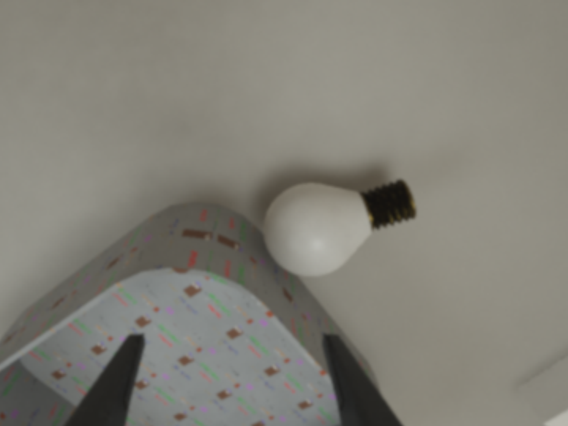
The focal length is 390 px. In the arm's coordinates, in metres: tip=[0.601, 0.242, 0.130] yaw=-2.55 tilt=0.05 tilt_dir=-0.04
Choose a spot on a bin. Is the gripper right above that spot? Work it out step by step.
Bin: at (196, 382)
Spot straight below the gripper: (241, 196)
Error right in the picture ≈ -0.040 m
Error up in the picture ≈ -0.179 m
Picture right, in the arm's axes = (cos(yaw), sin(yaw)) = (cos(-2.55), sin(-2.55)) = (-0.830, -0.558)
Picture up, in the arm's axes = (-sin(yaw), cos(yaw)) = (0.558, -0.830)
Move = error right · picture right + error up · picture up = -0.040 · (-0.830, -0.558) + (-0.179) · (0.558, -0.830) = (-0.067, 0.171) m
New position = tip + move = (0.601, 0.242) + (-0.067, 0.171) = (0.534, 0.413) m
Distance to move = √((-0.067)² + 0.171²) = 0.184 m
Lined up (within 0.02 m)? 0.184 ≥ 0.02, so no
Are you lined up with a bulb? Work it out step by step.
Bulb: at (330, 223)
Spot straight below the gripper: (241, 196)
Error right in the picture ≈ 0.050 m
Error up in the picture ≈ 0.006 m (measured in the arm's xy plane; from this camera angle, the point appears below the landing spot)
Picture right, in the arm's axes = (cos(yaw), sin(yaw)) = (cos(-2.55), sin(-2.55)) = (-0.830, -0.558)
Picture up, in the arm's axes = (-sin(yaw), cos(yaw)) = (0.558, -0.830)
Move = error right · picture right + error up · picture up = 0.050 · (-0.830, -0.558) + 0.006 · (0.558, -0.830) = (-0.038, -0.033) m
New position = tip + move = (0.601, 0.242) + (-0.038, -0.033) = (0.563, 0.209) m
Distance to move = √((-0.038)² + (-0.033)²) = 0.050 m
Lined up (within 0.02 m)? 0.050 ≥ 0.02, so no
